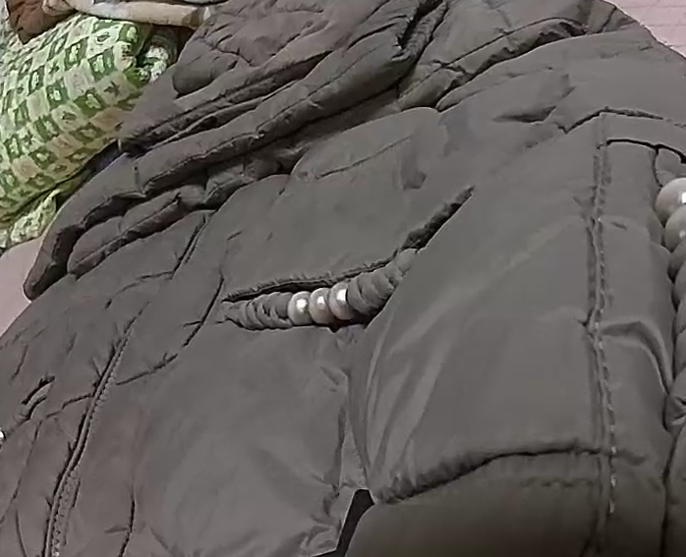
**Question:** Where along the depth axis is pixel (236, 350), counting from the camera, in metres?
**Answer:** ~0.205 m

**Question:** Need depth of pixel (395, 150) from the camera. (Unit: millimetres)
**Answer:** ~258 mm

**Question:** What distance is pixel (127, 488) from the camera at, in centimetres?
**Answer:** ~18.6 cm

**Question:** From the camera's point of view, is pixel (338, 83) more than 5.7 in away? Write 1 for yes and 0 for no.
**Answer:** 1

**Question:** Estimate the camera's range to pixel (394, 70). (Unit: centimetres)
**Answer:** ~31.7 cm

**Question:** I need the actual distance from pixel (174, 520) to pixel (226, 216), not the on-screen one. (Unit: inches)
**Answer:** ~8.1 in

